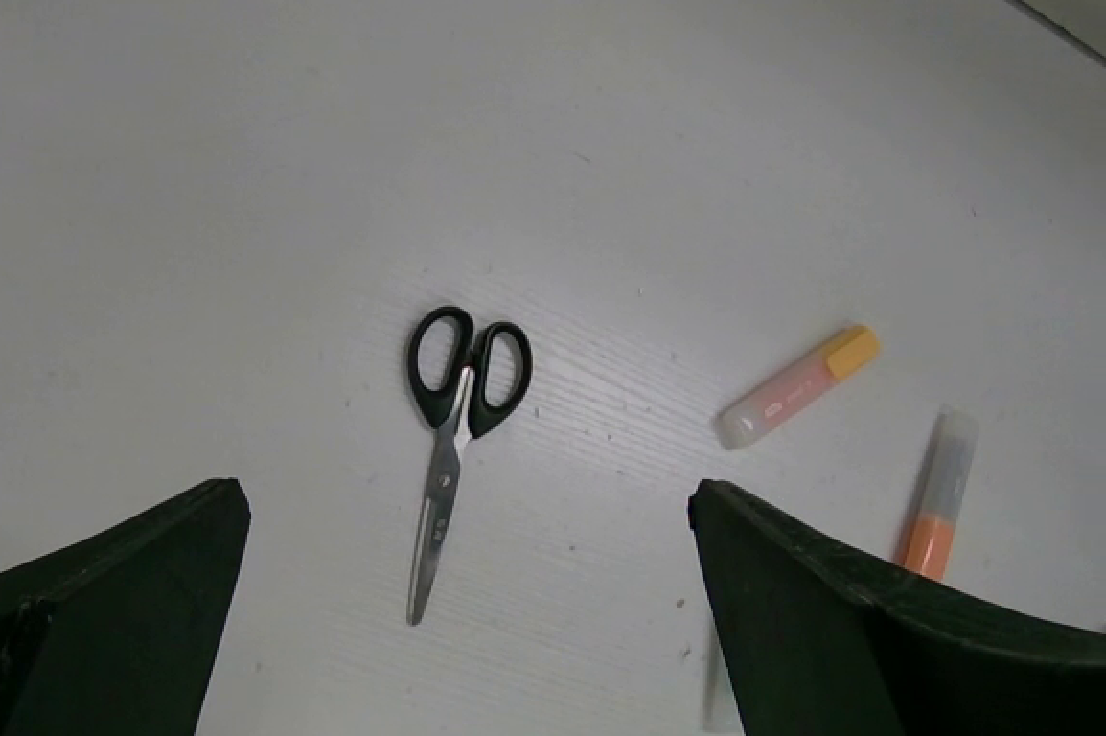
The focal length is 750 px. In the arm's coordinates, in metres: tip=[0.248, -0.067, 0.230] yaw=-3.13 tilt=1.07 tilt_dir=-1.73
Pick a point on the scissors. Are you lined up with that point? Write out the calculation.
Scissors: pixel (457, 411)
Going straight down, the gripper lands at: (346, 517)
Offset right in the picture ≈ 0.052 m
Offset up in the picture ≈ 0.051 m
Picture right, in the arm's axes = (cos(yaw), sin(yaw)) = (cos(-3.13), sin(-3.13)) = (-1.000, -0.012)
Picture up, in the arm's axes = (-sin(yaw), cos(yaw)) = (0.012, -1.000)
Move = offset right × picture right + offset up × picture up = 0.052 × (-1.000, -0.012) + 0.051 × (0.012, -1.000) = (-0.051, -0.052) m
Target = tip + move = (0.248, -0.067) + (-0.051, -0.052) = (0.197, -0.119) m
Distance to move = √((-0.051)² + (-0.052)²) = 0.073 m
Lined up (within 0.02 m)? 0.073 ≥ 0.02, so no
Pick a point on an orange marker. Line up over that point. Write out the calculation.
Orange marker: pixel (928, 547)
Going straight down, the gripper lands at: (346, 517)
Offset right in the picture ≈ 0.340 m
Offset up in the picture ≈ -0.018 m
Picture right, in the arm's axes = (cos(yaw), sin(yaw)) = (cos(-3.13), sin(-3.13)) = (-1.000, -0.012)
Picture up, in the arm's axes = (-sin(yaw), cos(yaw)) = (0.012, -1.000)
Move = offset right × picture right + offset up × picture up = 0.340 × (-1.000, -0.012) + (-0.018) × (0.012, -1.000) = (-0.340, 0.014) m
Target = tip + move = (0.248, -0.067) + (-0.340, 0.014) = (-0.092, -0.053) m
Distance to move = √((-0.340)² + 0.014²) = 0.340 m
Lined up before moving (within 0.02 m)? 0.340 ≥ 0.02, so no
